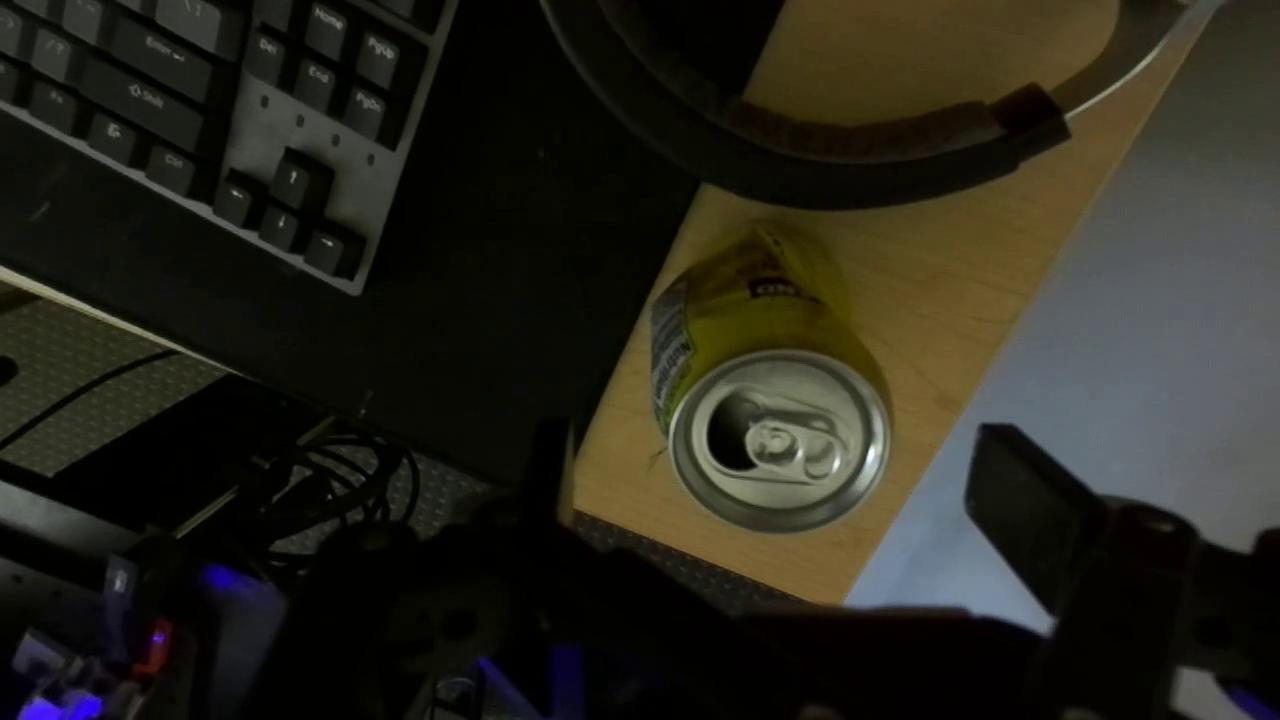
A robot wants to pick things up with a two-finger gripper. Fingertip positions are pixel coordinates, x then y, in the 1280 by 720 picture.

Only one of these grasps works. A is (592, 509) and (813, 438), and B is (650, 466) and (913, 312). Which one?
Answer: B

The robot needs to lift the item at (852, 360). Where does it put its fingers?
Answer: [[622, 402], [918, 362]]

